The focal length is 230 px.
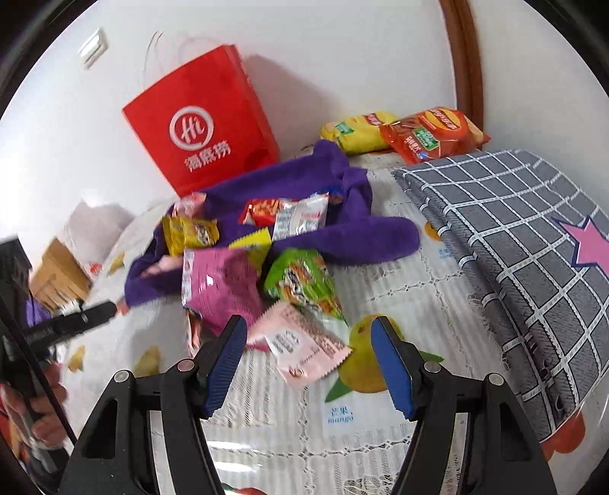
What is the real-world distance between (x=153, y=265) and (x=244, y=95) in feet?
0.987

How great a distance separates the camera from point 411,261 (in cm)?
20.6

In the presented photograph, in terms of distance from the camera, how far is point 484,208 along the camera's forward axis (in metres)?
0.185

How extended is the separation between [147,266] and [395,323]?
0.344 m

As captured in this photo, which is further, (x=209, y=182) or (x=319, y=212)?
(x=209, y=182)

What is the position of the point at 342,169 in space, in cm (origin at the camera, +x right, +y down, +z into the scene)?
(4.2, -11.4, 28.0)

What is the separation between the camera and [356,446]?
0.377 feet

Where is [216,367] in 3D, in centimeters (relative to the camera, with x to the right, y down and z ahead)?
(-3.4, 3.9, 7.4)

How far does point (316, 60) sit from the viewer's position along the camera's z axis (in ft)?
1.153

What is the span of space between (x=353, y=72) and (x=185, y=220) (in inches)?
17.33

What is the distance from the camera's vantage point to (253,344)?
0.177 metres

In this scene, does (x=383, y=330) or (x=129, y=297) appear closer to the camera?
(x=383, y=330)

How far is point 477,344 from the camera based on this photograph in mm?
135

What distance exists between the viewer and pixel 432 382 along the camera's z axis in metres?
0.064

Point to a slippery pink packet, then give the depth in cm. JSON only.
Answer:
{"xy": [305, 343], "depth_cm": 16.7}

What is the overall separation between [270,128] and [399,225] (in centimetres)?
39.4

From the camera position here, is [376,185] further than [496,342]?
Yes

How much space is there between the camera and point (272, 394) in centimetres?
15.7
